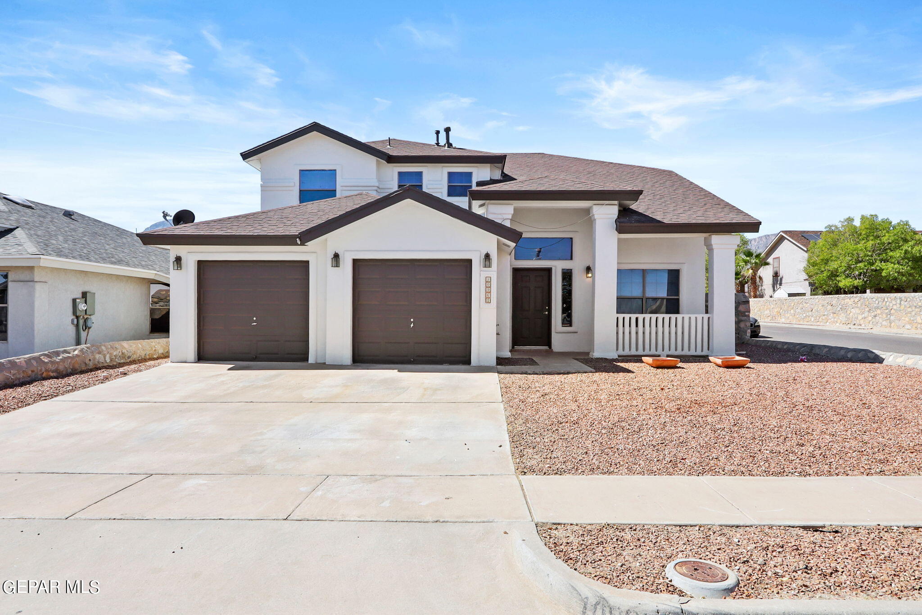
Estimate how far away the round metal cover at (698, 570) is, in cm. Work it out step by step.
Edges: (674, 565), (728, 577)
Physical size ≈ 33.5 cm
Size in pixels = sqrt((728 - 674)^2 + (577 - 565)^2) = 55 px
Focal length ≈ 510 px
Distance from the camera = focal length * physical size / size in pixels = 510 * 33.5 / 55 = 310.6 cm
